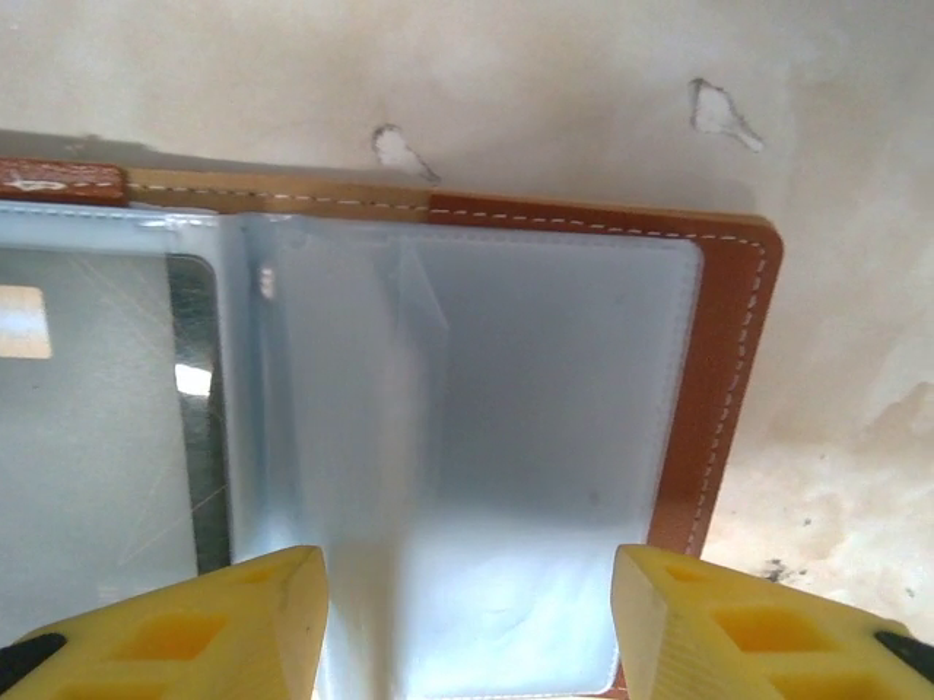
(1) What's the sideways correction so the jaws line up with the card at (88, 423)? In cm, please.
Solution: left 6.4
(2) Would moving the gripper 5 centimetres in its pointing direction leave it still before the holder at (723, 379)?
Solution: no
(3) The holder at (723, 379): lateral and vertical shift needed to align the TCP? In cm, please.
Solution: right 4.7 and up 2.3
